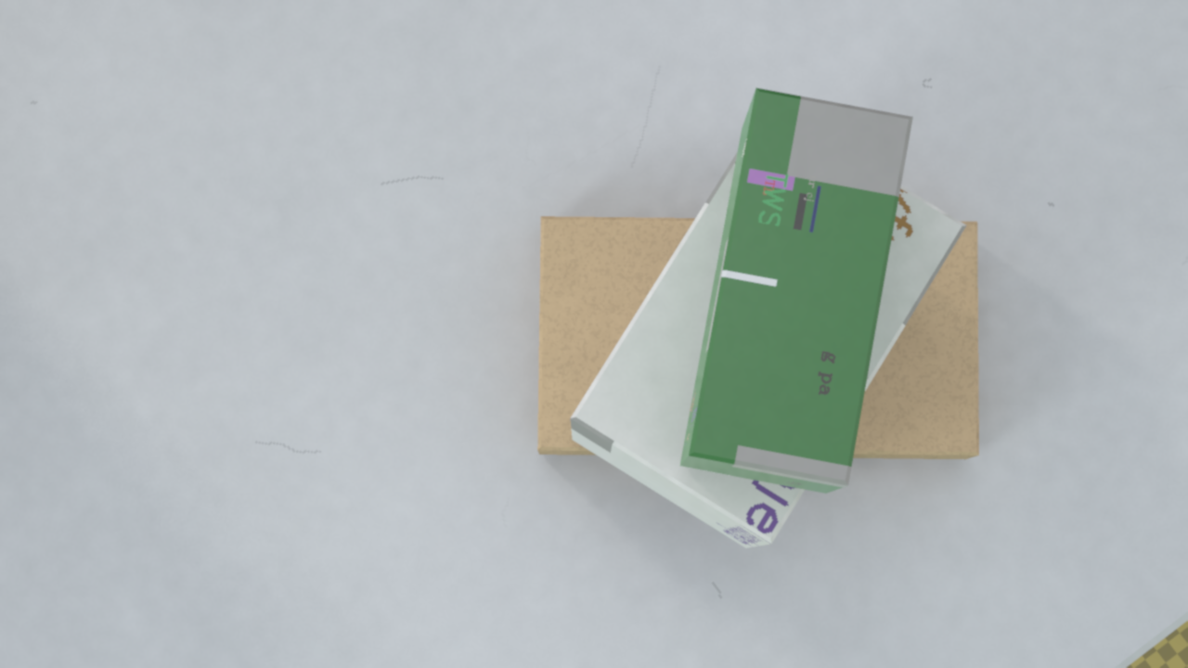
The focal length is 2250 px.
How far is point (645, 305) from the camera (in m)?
0.451
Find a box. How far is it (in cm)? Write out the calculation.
Position in the image: (796, 292)
Edges: (763, 481), (832, 102)
Size in the image = sqrt((832 - 763)^2 + (481 - 102)^2) = 385 px
Real size: about 7.1 cm
Depth = focal length * real size / size in the image = 2250 * 7.1 / 385 = 41.5 cm
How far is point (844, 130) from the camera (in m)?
0.414
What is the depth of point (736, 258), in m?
0.411
